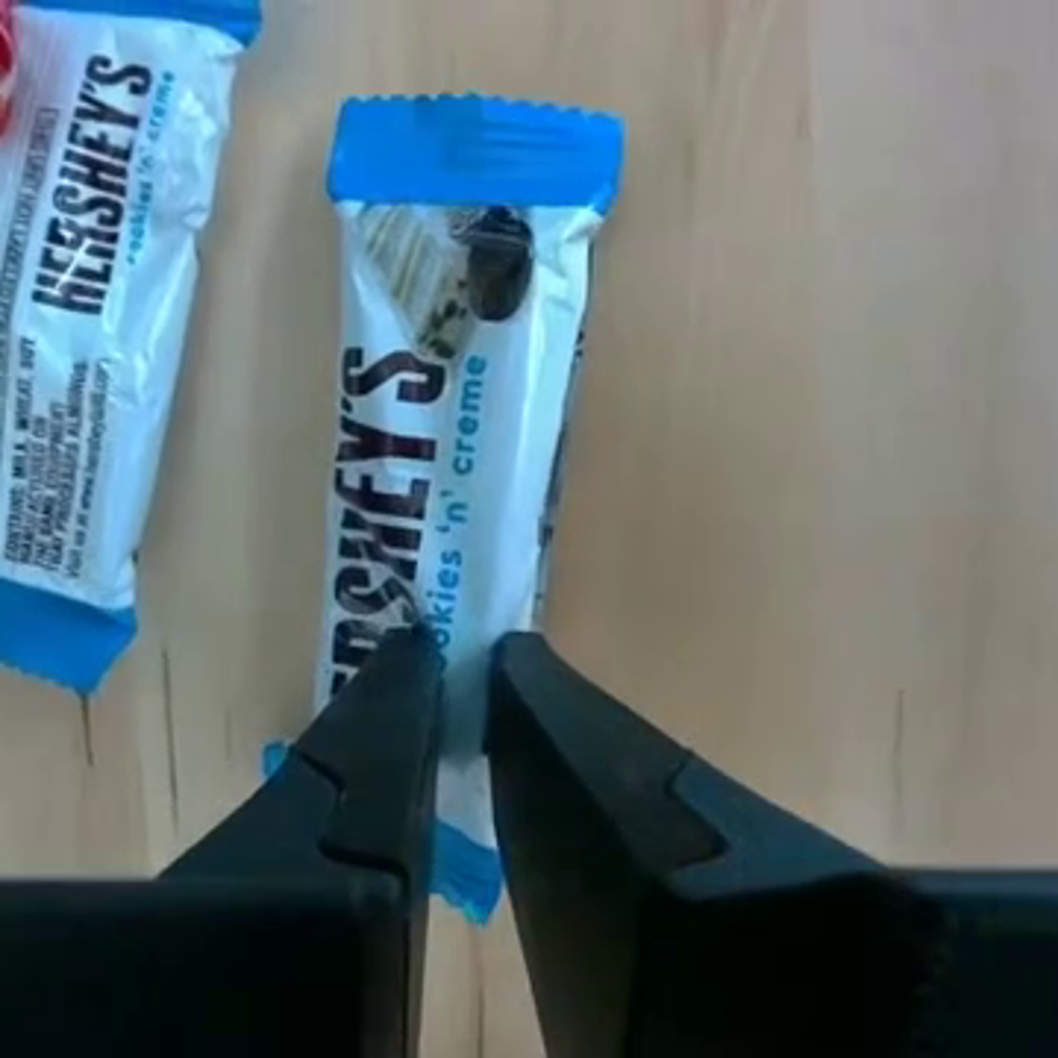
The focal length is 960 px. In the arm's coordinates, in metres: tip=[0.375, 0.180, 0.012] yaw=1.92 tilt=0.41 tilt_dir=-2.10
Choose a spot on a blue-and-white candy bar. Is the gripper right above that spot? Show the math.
Blue-and-white candy bar: pixel (451, 442)
Spot straight below the gripper: (498, 668)
Error right in the image: about -0.003 m
Error up in the image: about 0.028 m
Image right, in the arm's axes = (cos(yaw), sin(yaw)) = (cos(1.92), sin(1.92)) = (-0.342, 0.940)
Image up, in the arm's axes = (-sin(yaw), cos(yaw)) = (-0.940, -0.342)
Move = error right * image right + error up * image up = -0.003 * (-0.342, 0.940) + 0.028 * (-0.940, -0.342) = (-0.025, -0.012) m
Target = tip + move = (0.375, 0.180) + (-0.025, -0.012) = (0.350, 0.168) m
Distance to move = sqrt((-0.025)^2 + (-0.012)^2) = 0.028 m
Lined up (within 0.02 m)? 0.028 >= 0.02, so no
